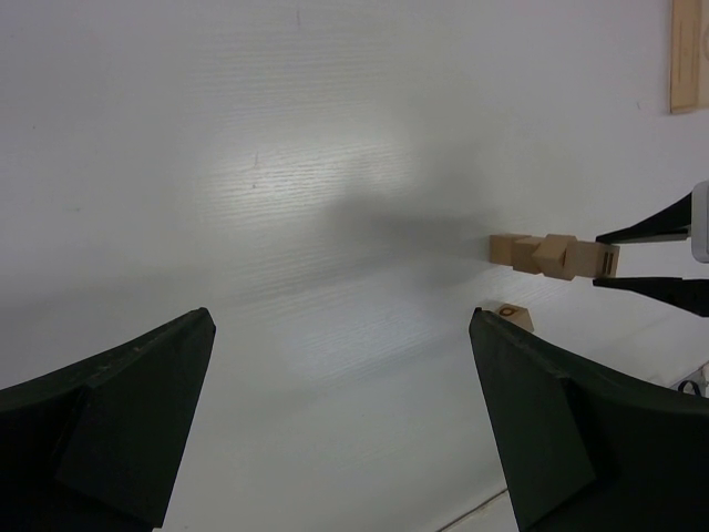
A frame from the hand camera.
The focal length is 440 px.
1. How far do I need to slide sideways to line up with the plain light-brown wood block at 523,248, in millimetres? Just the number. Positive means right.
168
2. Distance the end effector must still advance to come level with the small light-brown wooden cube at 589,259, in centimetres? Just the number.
15.3
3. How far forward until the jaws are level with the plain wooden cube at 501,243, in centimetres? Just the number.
22.1
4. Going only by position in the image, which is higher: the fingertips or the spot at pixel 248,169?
the spot at pixel 248,169
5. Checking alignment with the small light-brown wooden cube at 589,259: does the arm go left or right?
right
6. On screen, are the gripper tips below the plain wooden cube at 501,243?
yes
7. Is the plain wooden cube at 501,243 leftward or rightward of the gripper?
right
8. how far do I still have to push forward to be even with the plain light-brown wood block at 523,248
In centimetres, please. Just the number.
19.9
